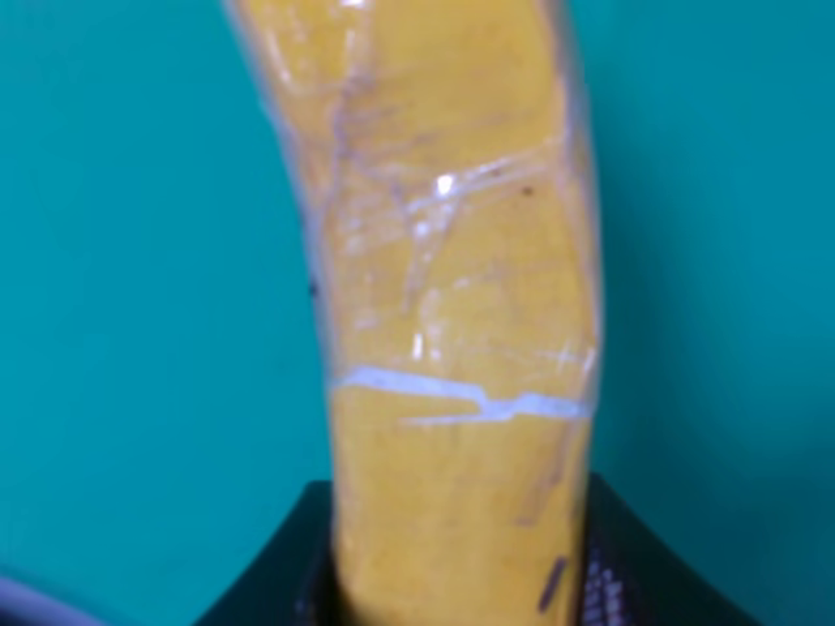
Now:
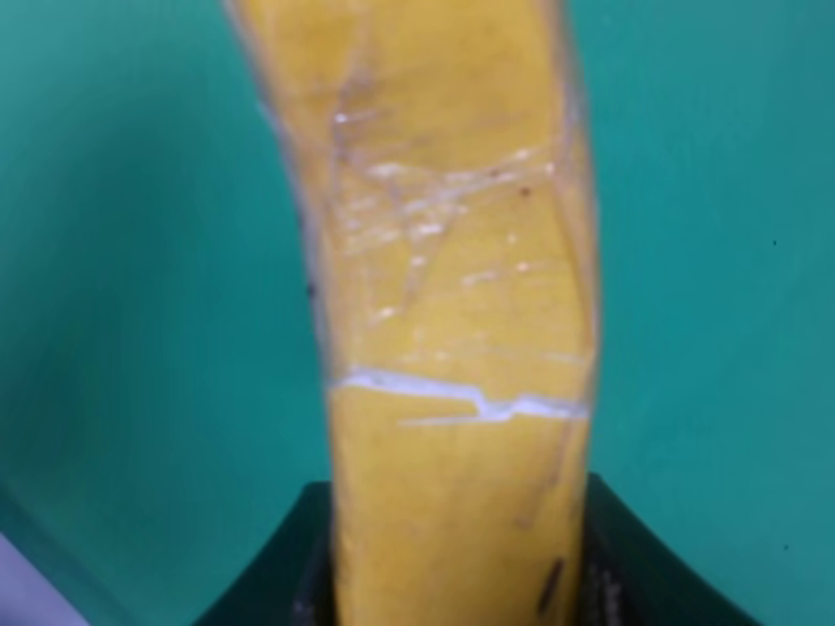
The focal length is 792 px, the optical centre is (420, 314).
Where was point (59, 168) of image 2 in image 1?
out of view
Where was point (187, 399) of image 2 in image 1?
[45, 399]
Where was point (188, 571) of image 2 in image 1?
[132, 559]
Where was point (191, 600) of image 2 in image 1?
[148, 584]
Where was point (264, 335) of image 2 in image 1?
[85, 307]
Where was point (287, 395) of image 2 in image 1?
[139, 358]
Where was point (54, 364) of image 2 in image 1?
out of view
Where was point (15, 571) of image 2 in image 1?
out of view
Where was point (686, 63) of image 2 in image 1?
out of view
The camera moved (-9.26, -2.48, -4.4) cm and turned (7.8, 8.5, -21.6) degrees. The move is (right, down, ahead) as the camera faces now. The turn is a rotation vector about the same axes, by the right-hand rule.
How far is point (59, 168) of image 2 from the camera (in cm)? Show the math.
Match in image 1: out of view, so can't triangulate
Depth ≈ 28.8 cm
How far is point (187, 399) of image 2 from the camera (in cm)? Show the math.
Match in image 1: (45, 399)
Lens distortion: small
Without the rotation = (45, 399) rotated by (-7.8, -8.5, 21.6) degrees = (-141, 336)
Parallax in x = -141 - 187 = -328 px
Pixels from centre = -141 - 420 = -561 px
Depth = (focal length × move right - pixels from centre × move ahead) / parallax = (792 × (-9.26) - (-561) × (-4.4)) / (-328) = (-7333.92 - 2468.4) / (-328) = -9802.32 / (-328) = 29.9 cm
